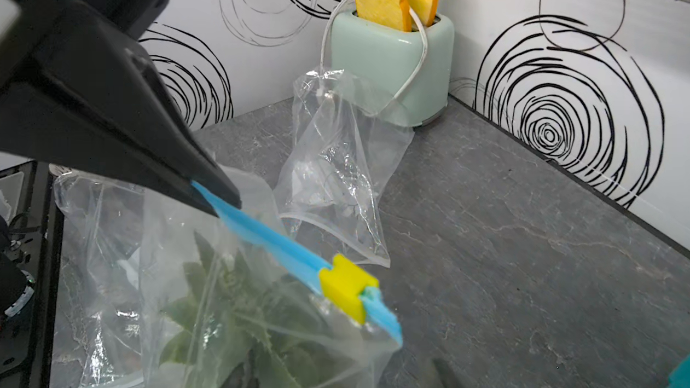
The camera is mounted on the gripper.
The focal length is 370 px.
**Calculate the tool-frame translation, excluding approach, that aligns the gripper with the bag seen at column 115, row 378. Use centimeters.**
24cm to the left, 27cm down

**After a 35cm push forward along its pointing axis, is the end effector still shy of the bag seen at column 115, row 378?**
no

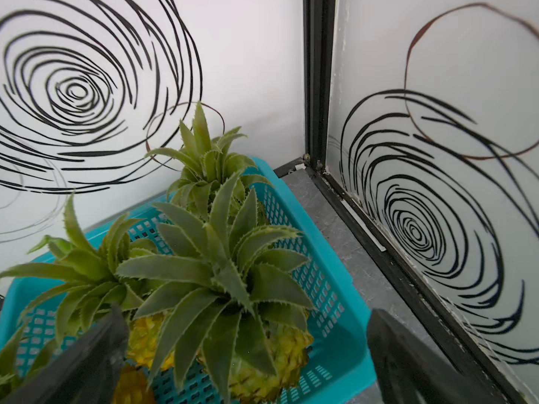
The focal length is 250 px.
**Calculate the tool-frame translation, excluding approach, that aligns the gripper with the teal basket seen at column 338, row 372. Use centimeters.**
7cm to the right, 13cm down

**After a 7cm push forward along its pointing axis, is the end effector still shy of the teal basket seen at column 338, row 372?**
no

